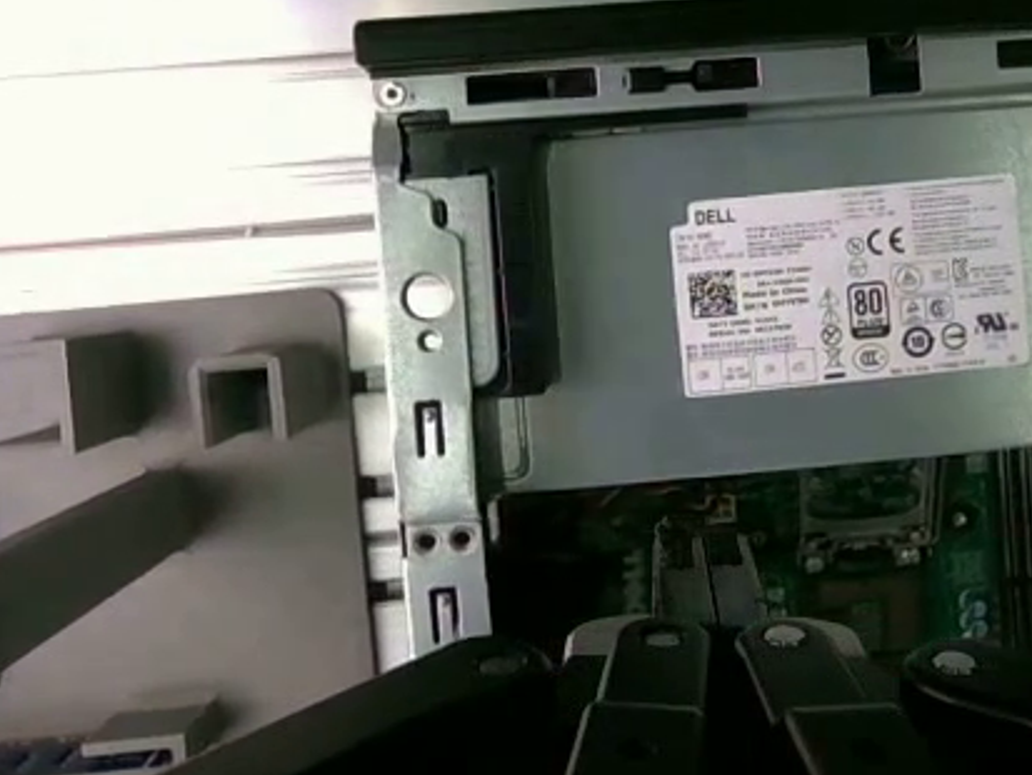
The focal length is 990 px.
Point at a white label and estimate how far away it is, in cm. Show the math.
Location: (793, 291)
Endpoints: (674, 301), (1018, 269)
Apparent size = sqrt((1018 - 674)^2 + (301 - 269)^2) = 345 px
True size: about 7.7 cm
Depth = focal length * true size / apparent size = 990 * 7.7 / 345 = 22.1 cm
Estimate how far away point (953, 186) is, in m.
0.22
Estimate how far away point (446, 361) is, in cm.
20.0
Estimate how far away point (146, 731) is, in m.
0.34
